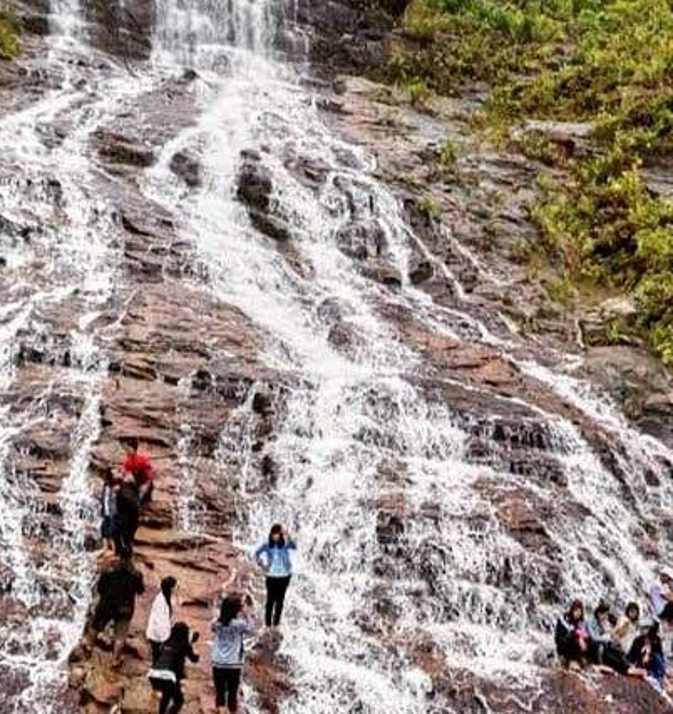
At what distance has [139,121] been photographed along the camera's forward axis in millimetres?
25053

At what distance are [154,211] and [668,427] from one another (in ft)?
35.0

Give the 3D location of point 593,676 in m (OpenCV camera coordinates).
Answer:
(2.83, 3.50, 11.82)

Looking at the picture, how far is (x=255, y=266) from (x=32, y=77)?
1021 cm

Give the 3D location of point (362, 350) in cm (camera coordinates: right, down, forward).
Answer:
(44, -12, 1801)

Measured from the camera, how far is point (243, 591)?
485 inches

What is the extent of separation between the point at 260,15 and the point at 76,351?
1984 centimetres

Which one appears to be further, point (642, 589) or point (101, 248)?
point (101, 248)

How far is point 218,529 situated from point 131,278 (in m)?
6.55

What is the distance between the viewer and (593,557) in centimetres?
1395

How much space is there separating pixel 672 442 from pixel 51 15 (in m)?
21.9

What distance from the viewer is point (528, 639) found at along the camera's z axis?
12.5 metres

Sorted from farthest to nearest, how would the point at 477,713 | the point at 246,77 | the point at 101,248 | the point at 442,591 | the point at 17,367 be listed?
1. the point at 246,77
2. the point at 101,248
3. the point at 17,367
4. the point at 442,591
5. the point at 477,713

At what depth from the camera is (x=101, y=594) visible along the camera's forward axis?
11.0 m

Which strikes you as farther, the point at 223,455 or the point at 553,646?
the point at 223,455

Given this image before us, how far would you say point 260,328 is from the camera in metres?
17.9

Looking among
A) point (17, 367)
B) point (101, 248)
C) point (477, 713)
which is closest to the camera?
point (477, 713)

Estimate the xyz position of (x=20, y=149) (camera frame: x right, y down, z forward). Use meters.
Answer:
(-6.63, -4.37, 22.23)

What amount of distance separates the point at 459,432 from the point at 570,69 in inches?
743

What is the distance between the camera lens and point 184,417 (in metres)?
15.1

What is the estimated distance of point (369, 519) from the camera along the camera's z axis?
1375 cm

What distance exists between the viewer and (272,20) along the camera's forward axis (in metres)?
32.6

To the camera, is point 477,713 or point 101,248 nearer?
point 477,713
